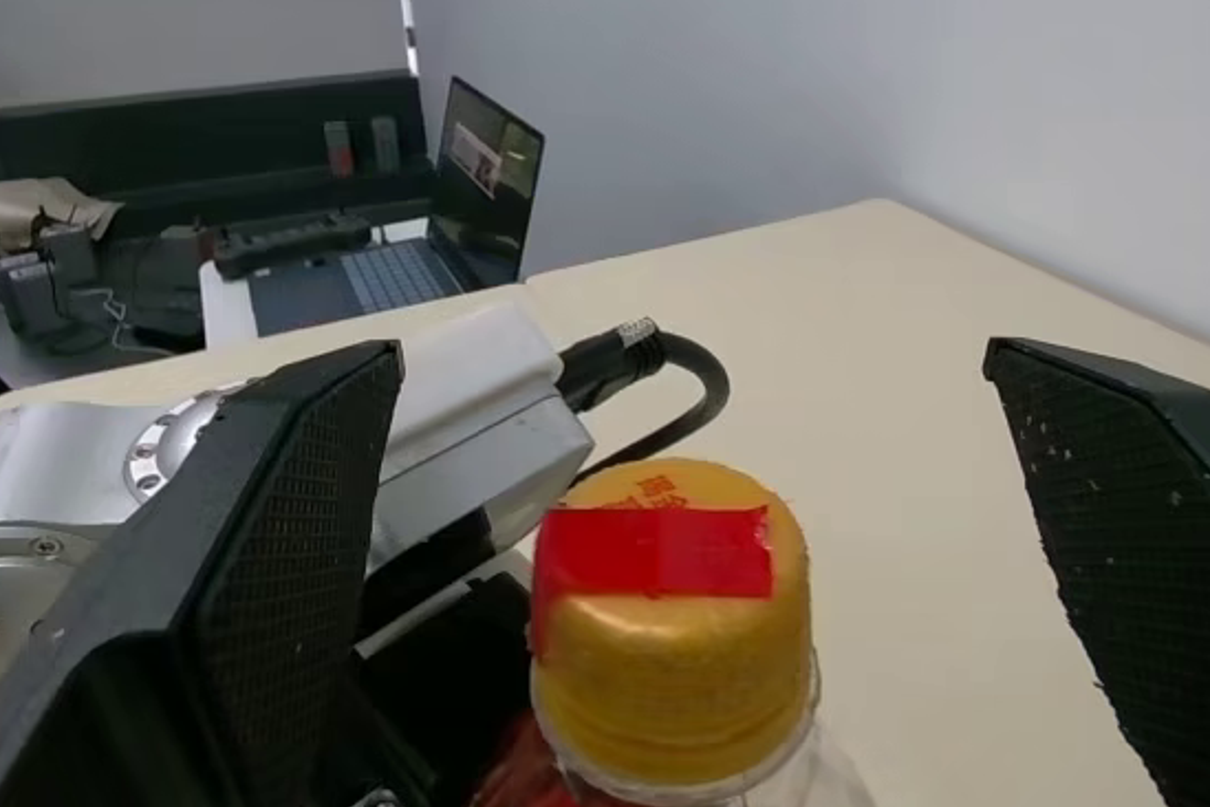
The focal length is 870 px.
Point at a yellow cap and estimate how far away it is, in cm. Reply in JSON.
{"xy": [671, 691], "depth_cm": 7.9}
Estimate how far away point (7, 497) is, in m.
0.176
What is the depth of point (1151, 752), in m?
0.074
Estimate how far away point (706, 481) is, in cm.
9.2
